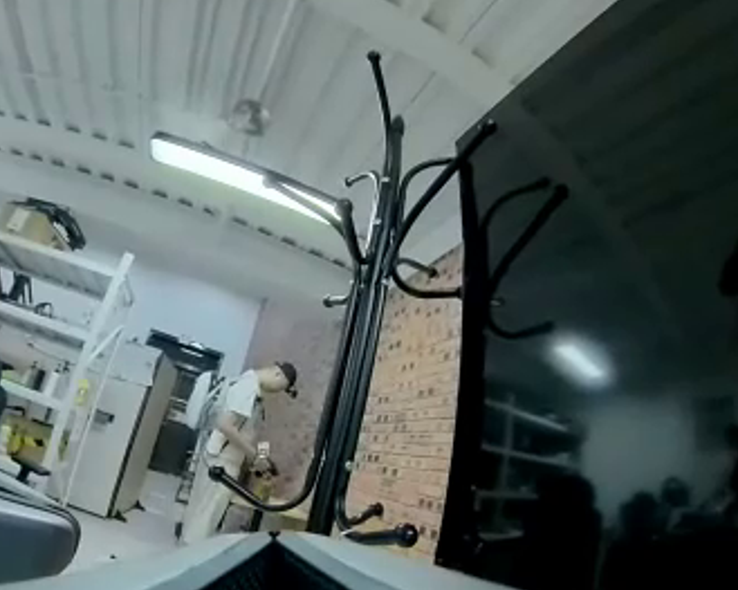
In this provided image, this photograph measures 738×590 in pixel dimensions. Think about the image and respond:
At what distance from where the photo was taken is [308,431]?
102.25 inches

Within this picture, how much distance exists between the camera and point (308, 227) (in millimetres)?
2652

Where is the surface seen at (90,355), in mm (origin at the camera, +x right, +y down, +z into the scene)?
(-1469, 269, 1392)

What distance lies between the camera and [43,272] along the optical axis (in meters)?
1.614

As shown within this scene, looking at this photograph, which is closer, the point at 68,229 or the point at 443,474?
the point at 443,474

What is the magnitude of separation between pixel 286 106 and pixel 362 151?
509mm

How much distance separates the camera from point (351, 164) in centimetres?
214.6

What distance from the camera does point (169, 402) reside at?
3.129 meters

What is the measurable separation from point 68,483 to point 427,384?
90.96 inches

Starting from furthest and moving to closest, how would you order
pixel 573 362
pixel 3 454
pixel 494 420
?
pixel 3 454 > pixel 494 420 > pixel 573 362

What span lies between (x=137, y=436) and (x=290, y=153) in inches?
107.84

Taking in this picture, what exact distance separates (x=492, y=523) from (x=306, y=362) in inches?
125.22

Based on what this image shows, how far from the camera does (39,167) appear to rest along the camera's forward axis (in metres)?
1.975

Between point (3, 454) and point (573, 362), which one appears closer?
point (573, 362)

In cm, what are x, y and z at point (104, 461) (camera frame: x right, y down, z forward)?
(-233.8, 143.4, 216.3)

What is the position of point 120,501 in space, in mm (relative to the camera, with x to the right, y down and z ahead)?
(-2250, 1868, 2165)

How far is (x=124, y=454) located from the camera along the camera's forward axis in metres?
2.272

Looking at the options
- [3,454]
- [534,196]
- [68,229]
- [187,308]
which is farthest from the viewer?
[187,308]

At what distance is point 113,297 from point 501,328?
190.4 cm

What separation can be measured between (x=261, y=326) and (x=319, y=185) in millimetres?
2022

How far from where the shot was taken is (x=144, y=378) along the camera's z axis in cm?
259.8

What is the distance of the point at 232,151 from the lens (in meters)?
2.095

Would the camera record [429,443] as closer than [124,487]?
Yes
